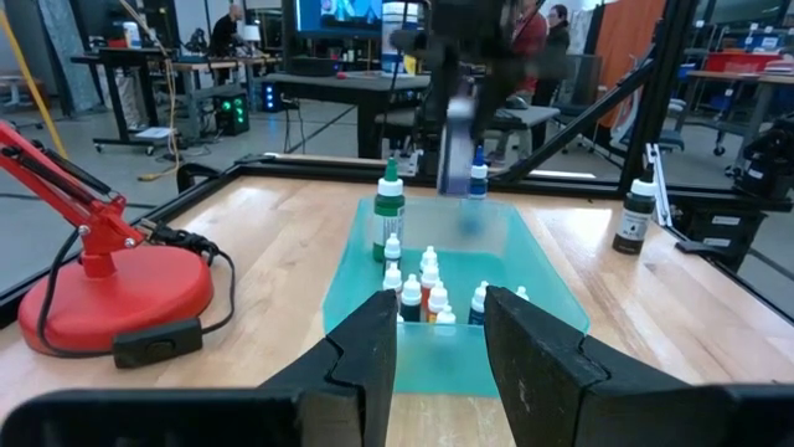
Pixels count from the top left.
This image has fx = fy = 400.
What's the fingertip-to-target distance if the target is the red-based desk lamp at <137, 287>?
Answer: 0.358 meters
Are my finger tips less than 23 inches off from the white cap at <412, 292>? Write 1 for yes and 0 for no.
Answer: 1
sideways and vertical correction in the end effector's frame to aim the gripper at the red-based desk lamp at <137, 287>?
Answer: 0.251 meters to the left and 0.120 meters down
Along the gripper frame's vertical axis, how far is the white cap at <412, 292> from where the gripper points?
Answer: 0.120 meters down
